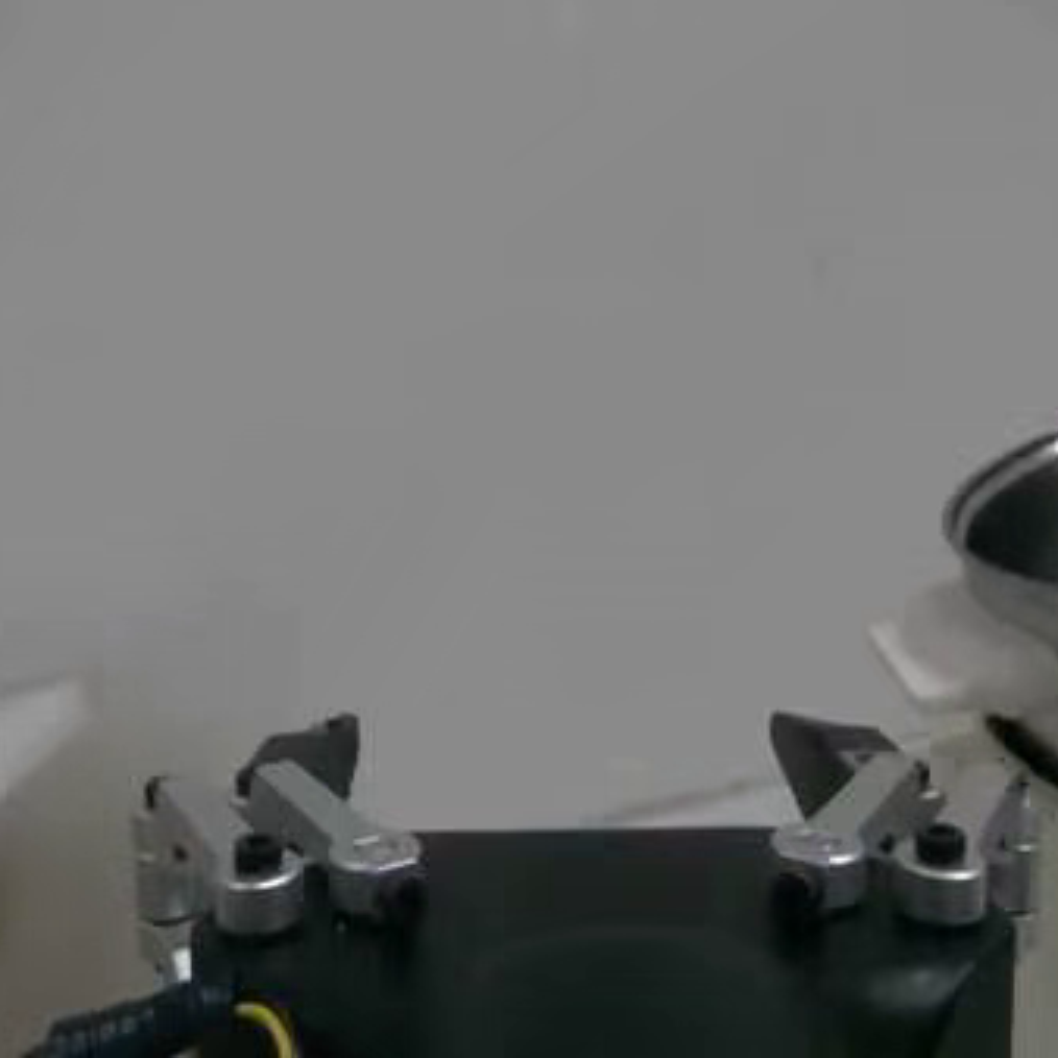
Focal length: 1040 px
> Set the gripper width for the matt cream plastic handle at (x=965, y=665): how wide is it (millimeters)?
~42 millimeters.
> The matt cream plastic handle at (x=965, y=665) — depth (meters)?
~0.338 meters.
